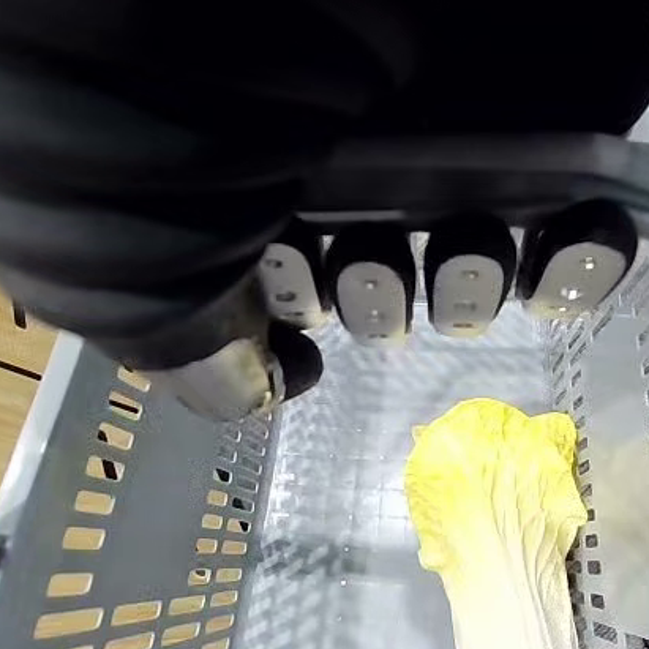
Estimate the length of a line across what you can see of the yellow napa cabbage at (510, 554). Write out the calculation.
Physical span ≈ 7.7 cm
Opposite edges: (419, 554), (567, 554)
Apparent span = 567 - 419 = 148 px
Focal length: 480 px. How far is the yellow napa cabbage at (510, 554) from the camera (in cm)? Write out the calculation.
Depth = focal length * physical span / apparent span = 480 * 7.7 / 148 = 25.0 cm
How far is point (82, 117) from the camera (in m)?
0.044
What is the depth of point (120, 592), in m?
0.203
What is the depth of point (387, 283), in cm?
8.5
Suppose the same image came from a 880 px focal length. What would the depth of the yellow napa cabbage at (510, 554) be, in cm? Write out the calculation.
Depth = focal length * physical span / apparent span = 880 * 7.7 / 148 = 45.8 cm
